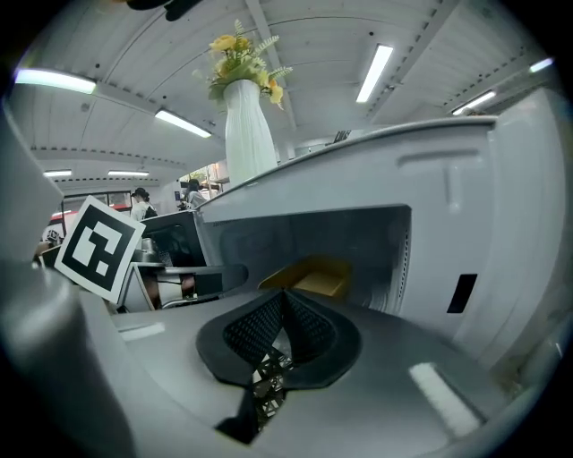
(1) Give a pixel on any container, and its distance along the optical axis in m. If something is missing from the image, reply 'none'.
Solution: (313, 273), 0.3 metres
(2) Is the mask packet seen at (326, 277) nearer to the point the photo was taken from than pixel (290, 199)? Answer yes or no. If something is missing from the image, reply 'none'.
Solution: none
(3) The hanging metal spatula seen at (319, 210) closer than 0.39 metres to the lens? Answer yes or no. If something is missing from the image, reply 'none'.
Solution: none
